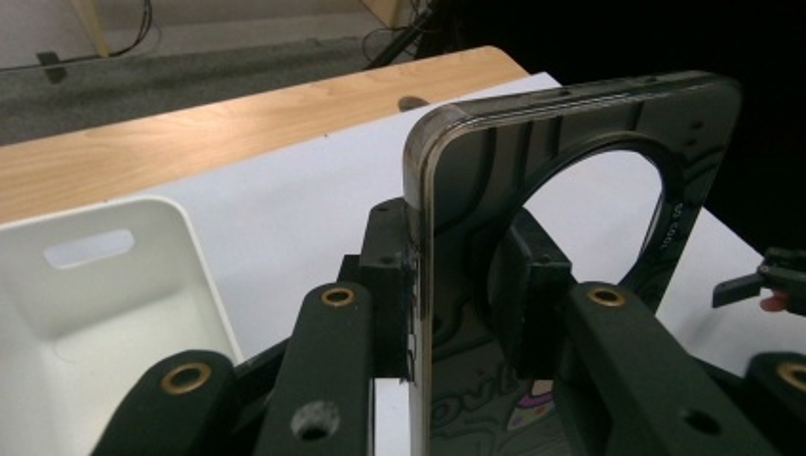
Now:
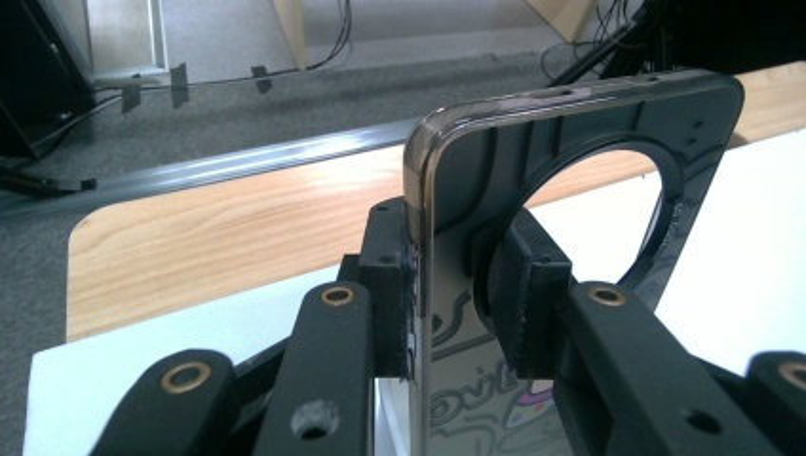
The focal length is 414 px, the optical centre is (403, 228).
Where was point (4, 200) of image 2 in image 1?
out of view
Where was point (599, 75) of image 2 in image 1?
[413, 56]
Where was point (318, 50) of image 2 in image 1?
[121, 35]
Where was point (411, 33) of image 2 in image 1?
[230, 17]
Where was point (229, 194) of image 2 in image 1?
out of view
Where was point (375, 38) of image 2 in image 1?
[190, 23]
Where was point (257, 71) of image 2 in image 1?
[45, 58]
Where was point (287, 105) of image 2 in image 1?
[89, 96]
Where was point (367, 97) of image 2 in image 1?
[184, 85]
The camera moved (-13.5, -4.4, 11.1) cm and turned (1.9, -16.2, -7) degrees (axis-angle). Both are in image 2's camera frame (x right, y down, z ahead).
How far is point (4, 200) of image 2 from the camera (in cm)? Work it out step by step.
Match in image 1: out of view, so can't triangulate
Depth by eye ~ 101.0 cm
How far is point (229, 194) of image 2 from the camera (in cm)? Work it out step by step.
Match in image 1: out of view, so can't triangulate
Depth by eye ~ 29.1 cm
